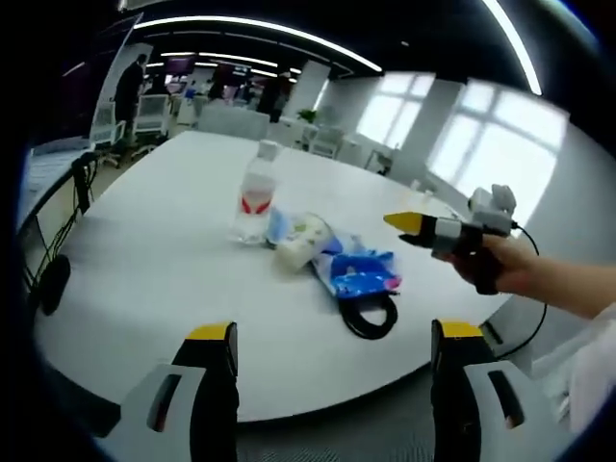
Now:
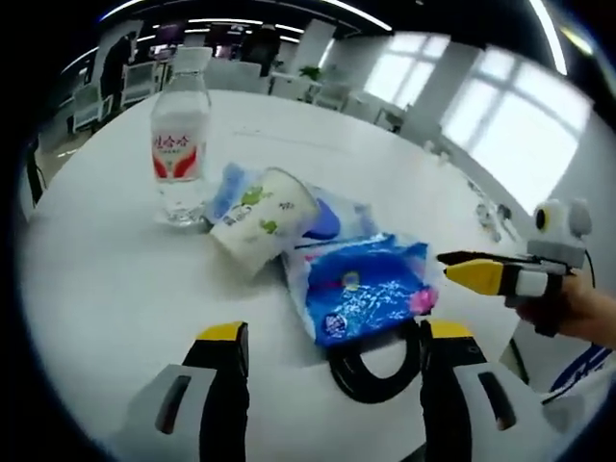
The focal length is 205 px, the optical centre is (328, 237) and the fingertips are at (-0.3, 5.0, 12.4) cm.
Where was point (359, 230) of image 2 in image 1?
[354, 249]
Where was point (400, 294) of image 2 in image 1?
[379, 278]
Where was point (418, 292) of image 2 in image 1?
[389, 278]
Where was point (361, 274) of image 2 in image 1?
[356, 268]
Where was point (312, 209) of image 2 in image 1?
[330, 235]
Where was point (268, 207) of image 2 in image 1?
[310, 233]
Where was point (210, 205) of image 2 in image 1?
[267, 232]
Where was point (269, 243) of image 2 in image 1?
[309, 251]
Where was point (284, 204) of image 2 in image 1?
[317, 232]
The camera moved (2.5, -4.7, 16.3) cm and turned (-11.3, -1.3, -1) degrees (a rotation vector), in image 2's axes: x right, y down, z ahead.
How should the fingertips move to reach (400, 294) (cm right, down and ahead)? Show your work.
Match in image 1: (379, 278)
Lens distortion: small
Without the rotation = (379, 278) rotated by (11.3, 1.3, 1) degrees = (383, 238)
Shift in y = 238 - 294 = -56 px
Pixels from centre = 238 - 237 = 1 px
Depth = (focal length * move down - pixels from centre * move ahead) / shift = (205 * (-4.7) - 1 * 16.3) / (-56) = (-963.5 - 16.3) / (-56) = -979.8 / (-56) = 17.5 cm
Right of the camera ~ 6.6 cm
Down from the camera ~ 5.2 cm
From the fingertips = (right, down, depth) - fingertips = (6.6, 5.2, 17.5) - (-0.3, 5.0, 12.4) = (6.9, 0.2, 5.1) cm
If I closed now, would that point be between the fingertips? no
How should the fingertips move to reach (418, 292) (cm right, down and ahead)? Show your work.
Match in image 1: (389, 278)
Lens distortion: small
Without the rotation = (389, 278) rotated by (11.3, 1.3, 1) degrees = (392, 238)
Shift in y = 238 - 292 = -54 px
Pixels from centre = 238 - 237 = 1 px
Depth = (focal length * move down - pixels from centre * move ahead) / shift = (205 * (-4.7) - 1 * 16.3) / (-54) = (-963.5 - 16.3) / (-54) = -979.8 / (-54) = 18.1 cm
Right of the camera ~ 8.7 cm
Down from the camera ~ 5.3 cm
From the fingertips = (right, down, depth) - fingertips = (8.7, 5.3, 18.1) - (-0.3, 5.0, 12.4) = (9.0, 0.3, 5.7) cm
If I closed now, would that point be between the fingertips? no
